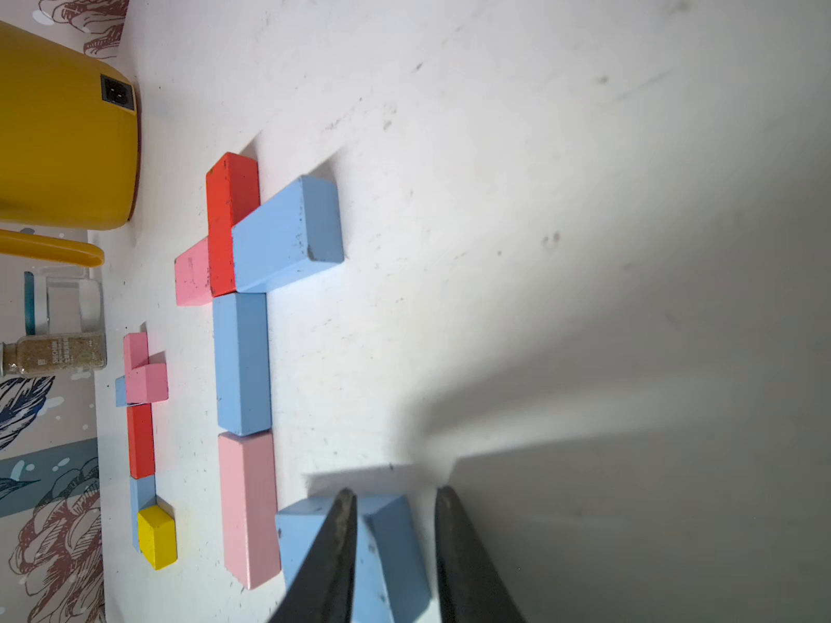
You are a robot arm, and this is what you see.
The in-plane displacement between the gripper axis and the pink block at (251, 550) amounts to 6.4 centimeters left and 7.0 centimeters down.
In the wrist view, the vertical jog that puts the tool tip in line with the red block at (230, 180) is 6.5 centimeters up.
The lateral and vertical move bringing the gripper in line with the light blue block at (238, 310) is 7.3 centimeters left and 1.6 centimeters up.
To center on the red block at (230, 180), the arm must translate left.
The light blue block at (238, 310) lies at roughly 15.8 centimeters from the camera.
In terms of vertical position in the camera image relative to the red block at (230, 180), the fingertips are further down.
